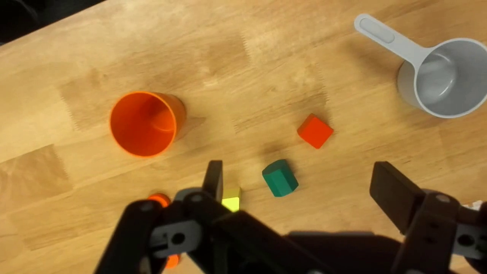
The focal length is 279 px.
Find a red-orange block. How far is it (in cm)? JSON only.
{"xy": [315, 131], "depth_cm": 35.9}
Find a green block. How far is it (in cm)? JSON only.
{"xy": [281, 178], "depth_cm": 36.8}
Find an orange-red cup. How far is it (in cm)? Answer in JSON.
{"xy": [179, 110], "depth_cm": 34.1}
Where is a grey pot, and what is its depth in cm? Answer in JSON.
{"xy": [407, 82], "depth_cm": 32.9}
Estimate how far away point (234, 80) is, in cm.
37.8
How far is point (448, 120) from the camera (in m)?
0.375
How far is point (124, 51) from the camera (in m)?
0.376
